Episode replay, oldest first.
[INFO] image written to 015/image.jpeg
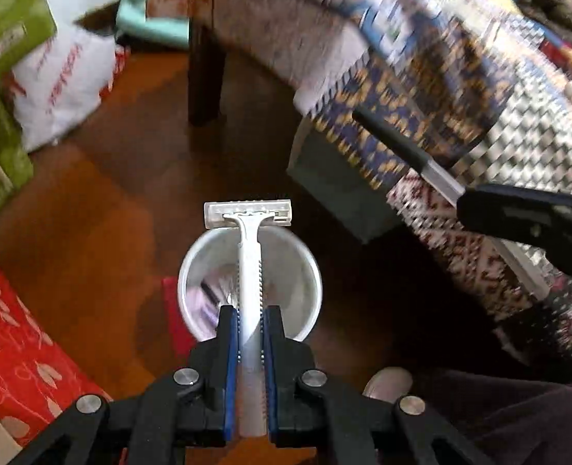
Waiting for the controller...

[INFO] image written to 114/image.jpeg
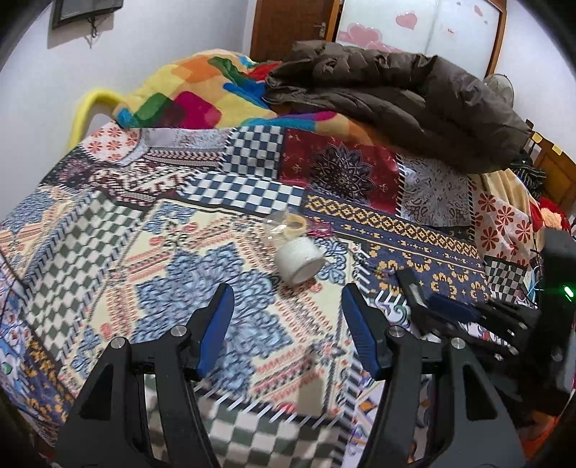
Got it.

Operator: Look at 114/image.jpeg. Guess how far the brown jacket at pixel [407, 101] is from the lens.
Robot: 26.4 centimetres
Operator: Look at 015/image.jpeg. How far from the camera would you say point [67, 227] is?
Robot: 52.1 centimetres
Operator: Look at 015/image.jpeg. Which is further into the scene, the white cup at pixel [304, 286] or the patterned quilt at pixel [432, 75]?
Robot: the white cup
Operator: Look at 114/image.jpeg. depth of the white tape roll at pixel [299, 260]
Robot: 16.0 centimetres
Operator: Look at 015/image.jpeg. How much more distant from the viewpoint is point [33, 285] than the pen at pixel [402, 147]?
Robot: 32.5 centimetres
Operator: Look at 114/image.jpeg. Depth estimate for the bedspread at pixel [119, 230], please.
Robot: 19.7 centimetres
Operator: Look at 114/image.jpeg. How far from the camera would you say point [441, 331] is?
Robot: 13.3 centimetres
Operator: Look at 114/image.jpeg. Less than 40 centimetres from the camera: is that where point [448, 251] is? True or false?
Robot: true
